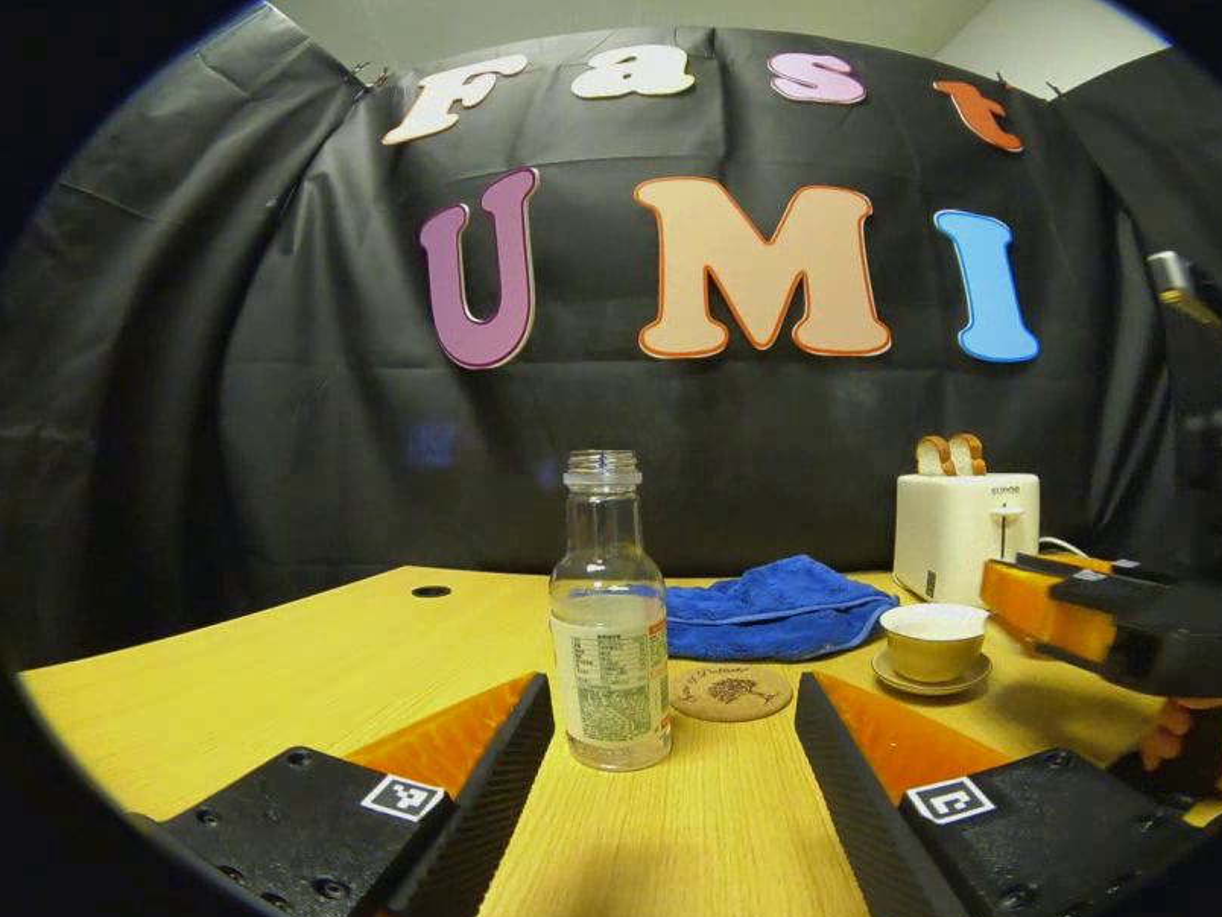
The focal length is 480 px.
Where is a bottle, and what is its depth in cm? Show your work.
Position in the image: (608, 586)
Edge pixels: (550, 612), (664, 608)
Apparent span = √((664 − 550)² + (612 − 608)²) = 114 px
Physical span ≈ 6.1 cm
Depth = focal length × physical span / apparent span = 480 × 6.1 / 114 = 25.7 cm
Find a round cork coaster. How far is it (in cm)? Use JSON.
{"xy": [722, 692], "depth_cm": 34.8}
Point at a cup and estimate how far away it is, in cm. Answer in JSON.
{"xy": [940, 662], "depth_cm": 29.7}
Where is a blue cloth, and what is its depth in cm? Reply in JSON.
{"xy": [791, 612], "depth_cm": 45.4}
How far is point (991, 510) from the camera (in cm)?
44.3
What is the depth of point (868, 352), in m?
0.667
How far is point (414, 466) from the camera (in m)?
0.726
